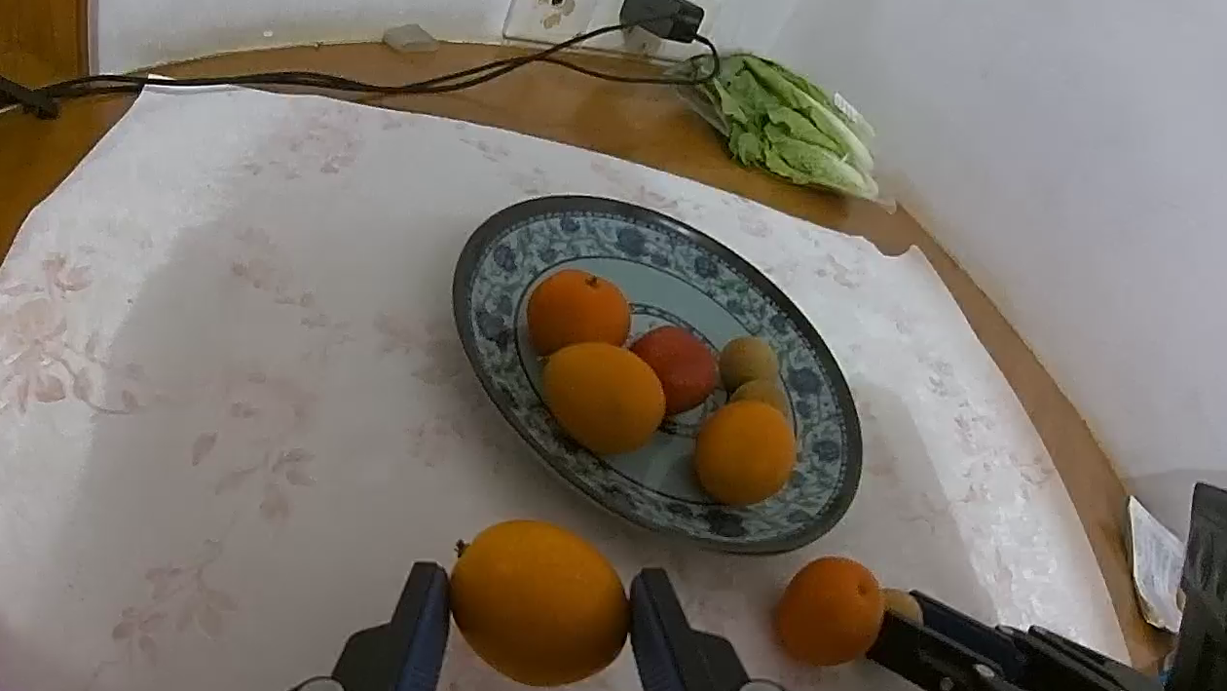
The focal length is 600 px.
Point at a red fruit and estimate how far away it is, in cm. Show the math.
Pixel: (686, 366)
Endpoints: (659, 326), (702, 402)
Span in pixels = √((702 − 659)² + (402 − 326)²) = 87 px
Real span ≈ 2.9 cm
Distance from the camera = focal length × real span / span in pixels = 600 × 2.9 / 87 = 20.0 cm
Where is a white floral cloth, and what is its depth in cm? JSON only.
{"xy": [204, 419], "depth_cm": 15.6}
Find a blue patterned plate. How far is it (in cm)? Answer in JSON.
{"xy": [675, 274], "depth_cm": 26.8}
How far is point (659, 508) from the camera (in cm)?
18.1
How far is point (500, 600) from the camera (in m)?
0.111
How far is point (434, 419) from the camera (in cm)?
18.3
